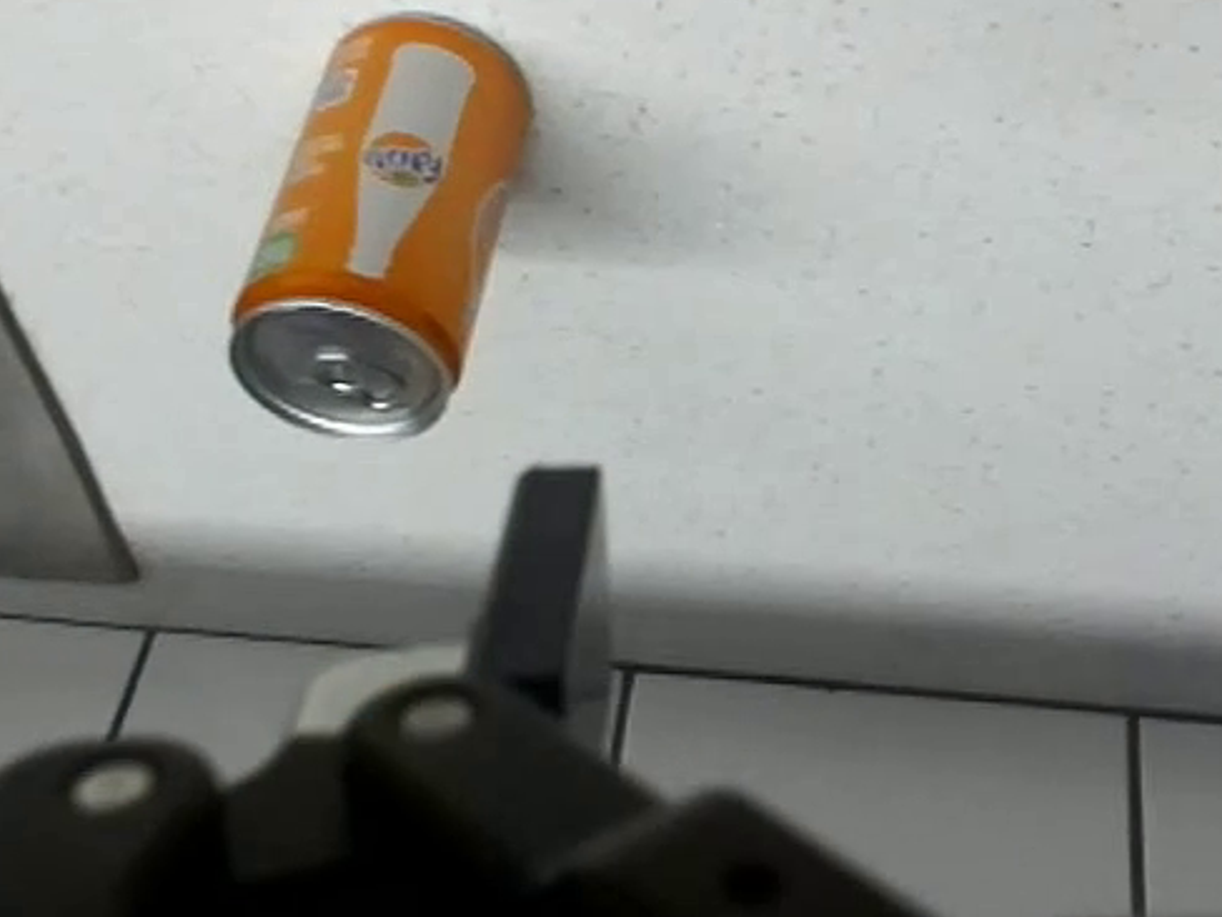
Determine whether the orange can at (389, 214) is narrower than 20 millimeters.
No
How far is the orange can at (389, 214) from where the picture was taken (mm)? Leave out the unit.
457
